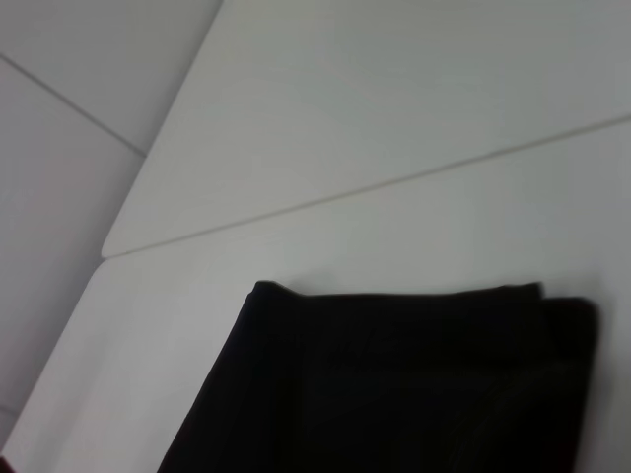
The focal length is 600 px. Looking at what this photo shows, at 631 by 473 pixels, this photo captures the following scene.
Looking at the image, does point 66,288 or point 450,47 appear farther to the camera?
point 66,288

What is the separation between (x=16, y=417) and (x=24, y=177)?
0.305 meters

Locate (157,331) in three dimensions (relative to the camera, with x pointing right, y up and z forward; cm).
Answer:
(-15.6, -8.9, 56.9)

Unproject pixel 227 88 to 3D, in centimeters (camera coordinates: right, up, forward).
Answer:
(-12.4, 19.7, 78.8)

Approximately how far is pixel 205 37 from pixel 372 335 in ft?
2.520

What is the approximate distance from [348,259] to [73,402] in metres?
0.366

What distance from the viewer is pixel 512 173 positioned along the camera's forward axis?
359mm

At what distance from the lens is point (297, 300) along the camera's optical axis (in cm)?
42.3

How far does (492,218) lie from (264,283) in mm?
179

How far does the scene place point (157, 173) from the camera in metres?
0.806

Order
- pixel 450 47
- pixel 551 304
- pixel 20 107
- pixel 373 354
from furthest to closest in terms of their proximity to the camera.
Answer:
pixel 20 107 → pixel 450 47 → pixel 373 354 → pixel 551 304

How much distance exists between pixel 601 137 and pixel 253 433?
268mm

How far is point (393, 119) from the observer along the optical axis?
0.477m

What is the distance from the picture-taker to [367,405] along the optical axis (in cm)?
33.3

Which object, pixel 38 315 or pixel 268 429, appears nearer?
pixel 268 429

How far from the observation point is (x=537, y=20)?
0.418 metres

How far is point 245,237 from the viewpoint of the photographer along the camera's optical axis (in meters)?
0.547

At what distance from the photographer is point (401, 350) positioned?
33.7 centimetres

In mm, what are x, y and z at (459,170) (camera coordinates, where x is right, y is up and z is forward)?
(91, 44, 392)

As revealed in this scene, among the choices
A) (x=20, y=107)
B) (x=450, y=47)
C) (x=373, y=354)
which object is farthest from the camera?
(x=20, y=107)

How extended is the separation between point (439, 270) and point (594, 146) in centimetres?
10.9

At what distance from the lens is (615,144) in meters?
0.320
